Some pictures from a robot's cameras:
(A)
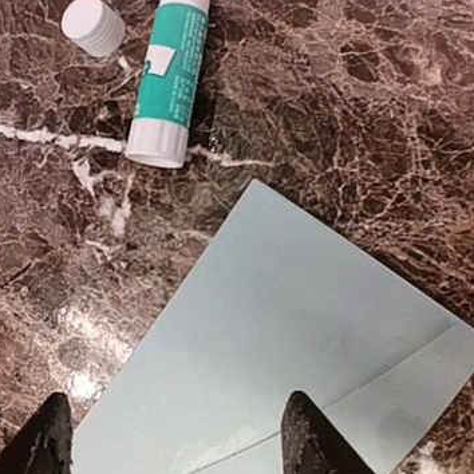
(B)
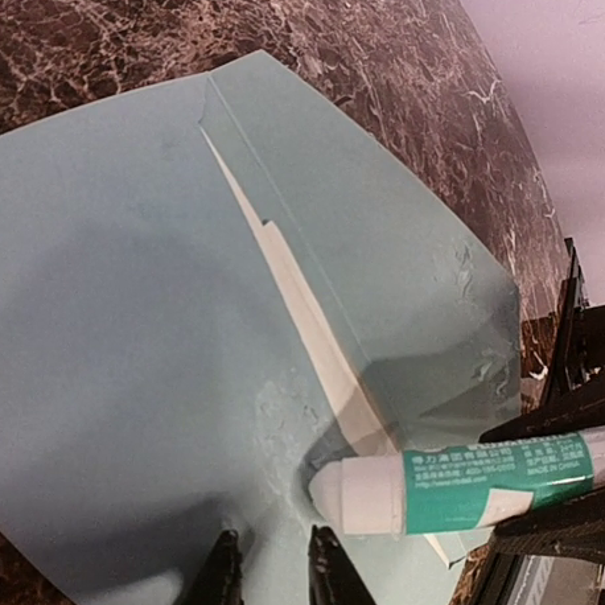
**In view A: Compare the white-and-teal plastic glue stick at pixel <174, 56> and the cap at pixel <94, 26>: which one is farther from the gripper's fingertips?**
cap

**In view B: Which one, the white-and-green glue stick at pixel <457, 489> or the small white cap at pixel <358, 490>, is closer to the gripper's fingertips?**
small white cap

